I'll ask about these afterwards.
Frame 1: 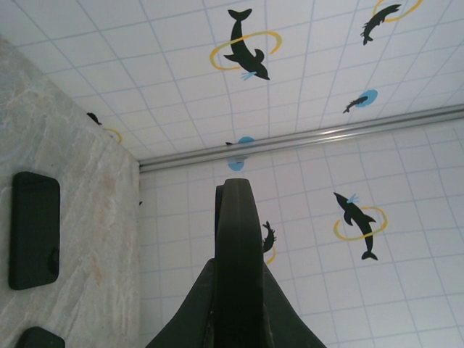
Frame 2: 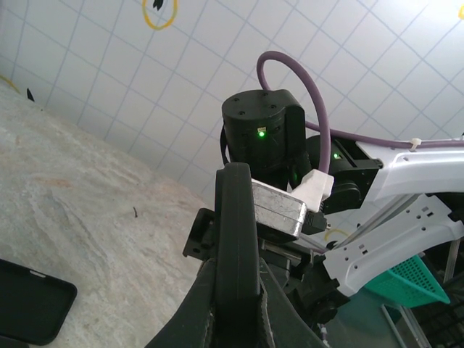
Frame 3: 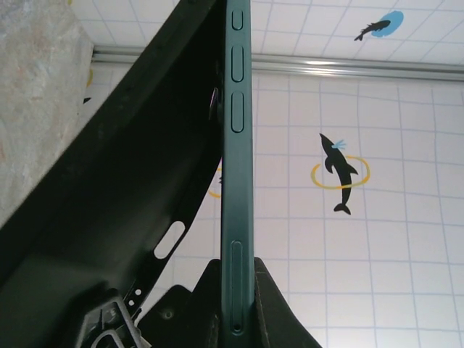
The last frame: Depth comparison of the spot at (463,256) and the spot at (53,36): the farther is the spot at (463,256).
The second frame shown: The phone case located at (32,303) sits 32.6 centimeters from the camera.
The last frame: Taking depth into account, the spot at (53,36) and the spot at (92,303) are 52.5 centimeters apart.
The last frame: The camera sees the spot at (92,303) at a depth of 9.2 centimeters.
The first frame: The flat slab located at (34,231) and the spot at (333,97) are 63.4 centimeters apart.
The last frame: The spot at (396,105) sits 68.1 centimeters from the camera.
